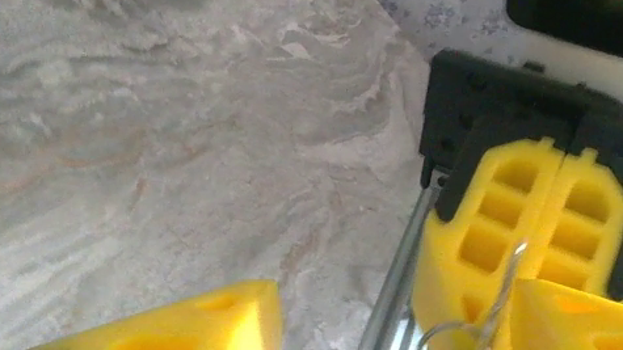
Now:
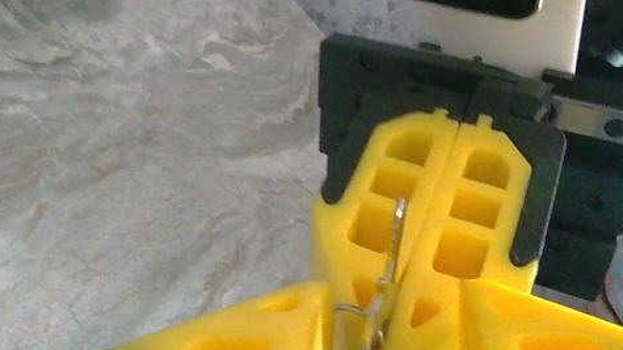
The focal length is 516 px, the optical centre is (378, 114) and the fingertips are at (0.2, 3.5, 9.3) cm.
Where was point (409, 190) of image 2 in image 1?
[515, 215]
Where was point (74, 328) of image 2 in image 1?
[168, 295]
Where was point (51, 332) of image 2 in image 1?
[149, 297]
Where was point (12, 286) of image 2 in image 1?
[117, 253]
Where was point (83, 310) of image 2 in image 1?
[176, 279]
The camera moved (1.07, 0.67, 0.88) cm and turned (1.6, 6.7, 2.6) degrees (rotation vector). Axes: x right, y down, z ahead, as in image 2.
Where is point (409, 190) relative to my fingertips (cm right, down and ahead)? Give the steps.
Match in image 1: (515, 215)
Lens distortion: small
With the camera's turn undone = (515, 215) rotated by (-1.6, -6.7, -2.6) degrees = (457, 223)
Parallax in x = 457 − 409 = 48 px
Pixels from centre = 457 − 378 = 79 px
Depth = (focal length × move right − pixels from centre × move ahead) / parallax = (516 × 1.07 − 79 × 0.88) / 48 = (552.12 − 69.52) / 48 = 482.6 / 48 = 10.1 cm
Right of the camera = (x − centre x) × depth / focal length = (409 − 378) × 10.1 / 516 = 0.6 cm
Down from the camera = (y − centre y) × depth / focal length = (190 − 114) × 10.1 / 516 = 1.5 cm
Offset = (right, down, depth) − fingertips = (0.6, 1.5, 10.1) − (0.2, 3.5, 9.3) = (0.4, -2.0, 0.8) cm
Would closing now pinch that exact spot? maybe
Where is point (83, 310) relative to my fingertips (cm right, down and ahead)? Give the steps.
Match in image 1: (176, 279)
Lens distortion: small, but the parallax is too slight for a reliable depth
Estimated depth ≈ 28.8 cm
Right of the camera ≈ -16.7 cm
Down from the camera ≈ 11.1 cm
Offset = (right, down, depth) − fingertips = (-16.7, 11.1, 28.8) − (0.2, 3.5, 9.3) = (-16.9, 7.6, 19.5) cm
Would closing now pinch that exact spot? no
